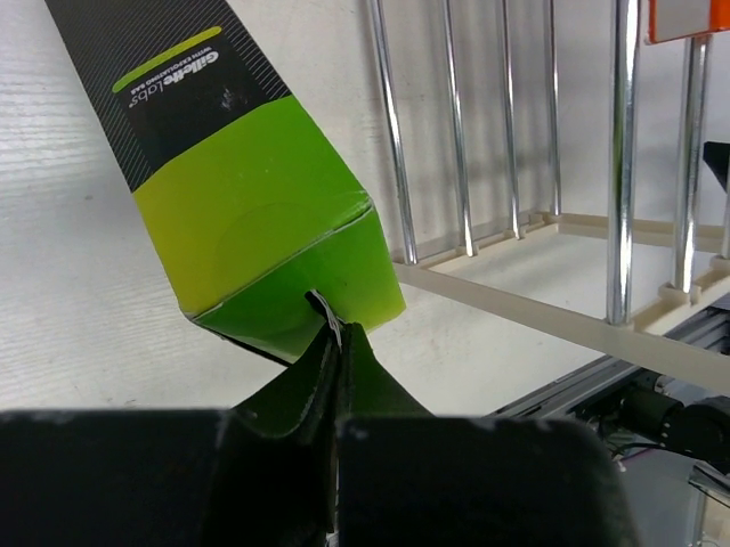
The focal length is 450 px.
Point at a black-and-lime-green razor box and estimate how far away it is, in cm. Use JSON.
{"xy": [259, 219], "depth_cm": 11.6}
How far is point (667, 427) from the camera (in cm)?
54.3
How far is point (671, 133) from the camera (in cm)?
55.4
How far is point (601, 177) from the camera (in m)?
0.496
